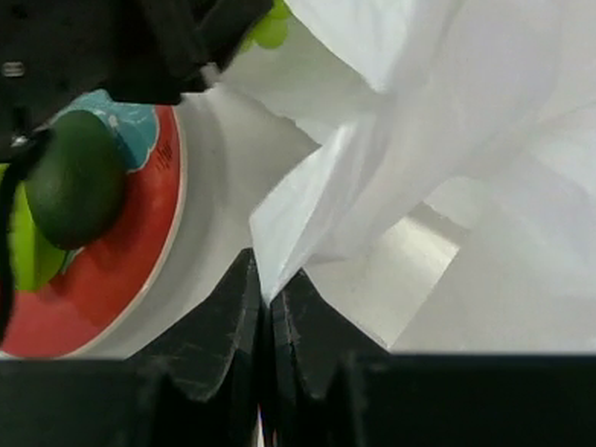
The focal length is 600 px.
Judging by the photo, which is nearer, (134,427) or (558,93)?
(134,427)

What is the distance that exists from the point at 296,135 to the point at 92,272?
0.163m

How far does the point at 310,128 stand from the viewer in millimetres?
330

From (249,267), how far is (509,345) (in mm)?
172

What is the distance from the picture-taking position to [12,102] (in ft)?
0.632

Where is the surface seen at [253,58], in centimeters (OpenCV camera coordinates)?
(-2.5, -9.5, 34.0)

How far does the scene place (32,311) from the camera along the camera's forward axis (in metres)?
0.402

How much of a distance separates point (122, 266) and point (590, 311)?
0.848 feet

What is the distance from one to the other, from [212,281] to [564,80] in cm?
21.2

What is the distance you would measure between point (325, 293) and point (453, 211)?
0.261ft

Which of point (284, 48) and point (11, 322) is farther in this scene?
point (11, 322)

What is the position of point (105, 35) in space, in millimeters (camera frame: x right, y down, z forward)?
(-72, -70, 217)

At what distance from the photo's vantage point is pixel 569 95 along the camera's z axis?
0.253 meters

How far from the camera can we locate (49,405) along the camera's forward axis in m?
0.032

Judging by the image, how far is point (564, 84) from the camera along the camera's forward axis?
0.828 ft

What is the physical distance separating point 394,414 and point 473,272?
10.06 inches

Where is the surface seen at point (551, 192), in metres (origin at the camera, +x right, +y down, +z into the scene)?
(0.107, -0.013, 0.259)

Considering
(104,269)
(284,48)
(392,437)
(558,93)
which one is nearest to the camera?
(392,437)

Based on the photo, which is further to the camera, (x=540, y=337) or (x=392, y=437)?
(x=540, y=337)

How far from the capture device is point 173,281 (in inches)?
14.50

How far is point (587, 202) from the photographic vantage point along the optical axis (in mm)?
251

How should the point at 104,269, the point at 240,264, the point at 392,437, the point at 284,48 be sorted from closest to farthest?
the point at 392,437
the point at 240,264
the point at 284,48
the point at 104,269

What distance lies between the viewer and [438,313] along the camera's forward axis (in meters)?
0.282
